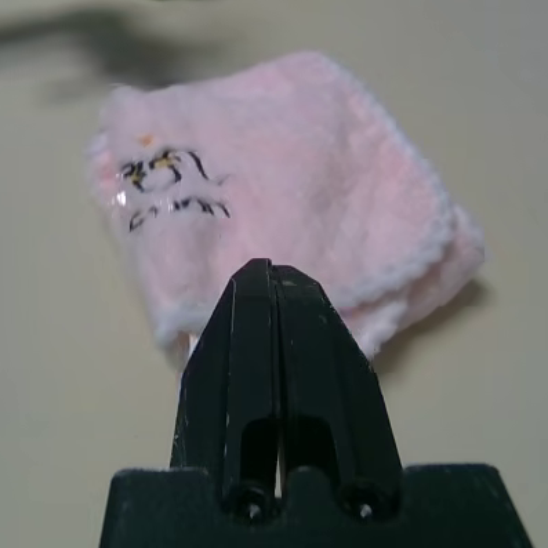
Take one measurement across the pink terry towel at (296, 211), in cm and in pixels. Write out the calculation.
Real size ≈ 12.9 cm
Edges: (121, 245), (441, 184)
Apparent size = √((441 - 121)² + (245 - 184)²) = 326 px
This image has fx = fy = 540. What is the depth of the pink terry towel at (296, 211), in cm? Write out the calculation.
Distance = focal length × real size / apparent size = 540 × 12.9 / 326 = 21.4 cm
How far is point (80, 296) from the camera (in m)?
0.211
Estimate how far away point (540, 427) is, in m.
0.178
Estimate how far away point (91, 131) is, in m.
0.296
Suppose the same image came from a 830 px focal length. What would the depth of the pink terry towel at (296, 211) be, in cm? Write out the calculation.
Distance = focal length × real size / apparent size = 830 × 12.9 / 326 = 32.8 cm
